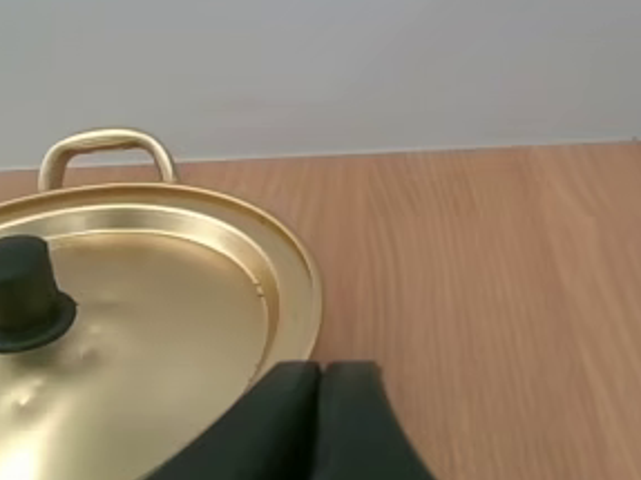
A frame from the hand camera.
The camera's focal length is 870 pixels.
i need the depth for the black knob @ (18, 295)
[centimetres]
24.6

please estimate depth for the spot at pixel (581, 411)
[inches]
12.3

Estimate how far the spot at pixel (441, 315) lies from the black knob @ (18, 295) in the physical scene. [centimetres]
18.1

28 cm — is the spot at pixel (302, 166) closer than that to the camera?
No.

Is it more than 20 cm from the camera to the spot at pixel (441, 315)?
Yes.

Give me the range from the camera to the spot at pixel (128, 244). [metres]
0.317

